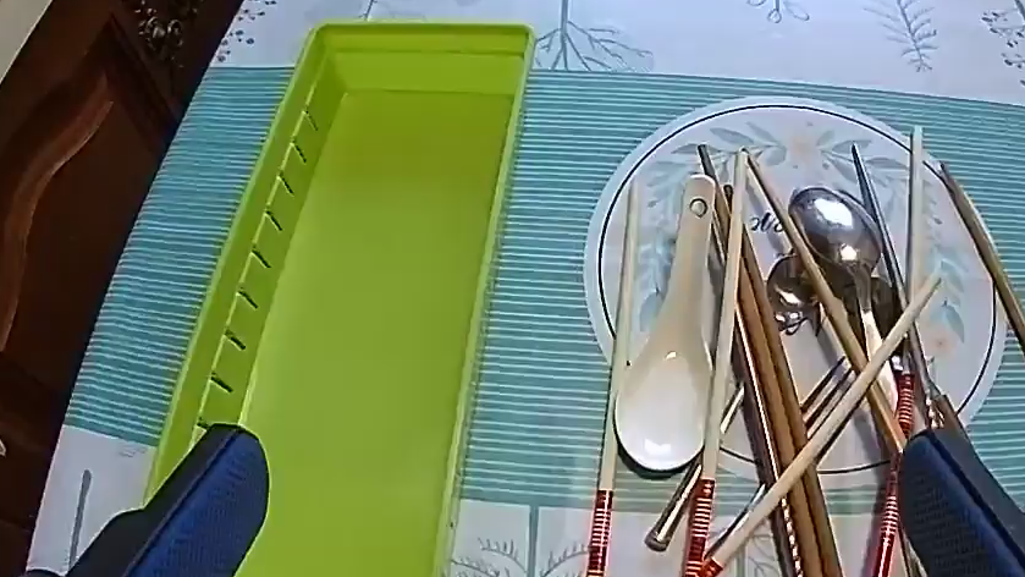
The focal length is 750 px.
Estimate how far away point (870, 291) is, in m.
0.314
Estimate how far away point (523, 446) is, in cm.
29.3
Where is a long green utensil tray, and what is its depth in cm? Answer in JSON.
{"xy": [336, 339], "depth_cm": 31.7}
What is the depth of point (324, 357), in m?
0.312
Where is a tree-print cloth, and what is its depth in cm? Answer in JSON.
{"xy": [798, 18], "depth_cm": 42.6}
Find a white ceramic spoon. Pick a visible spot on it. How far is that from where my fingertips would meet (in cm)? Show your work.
Where the fingertips would meet: pixel (571, 418), depth ~ 13.1 cm
White ceramic spoon: pixel (670, 383), depth ~ 30.0 cm
Ahead = object depth - fingertip depth = 30.0 - 13.1 = 16.9 cm
Right of the fingertips ~ 4.0 cm
Down from the fingertips ~ 3.1 cm
Total distance = sqrt(ahead**2 + right**2 + down**2) = sqrt(16.9**2 + 4.0**2 + 3.1**2) = 17.6 cm
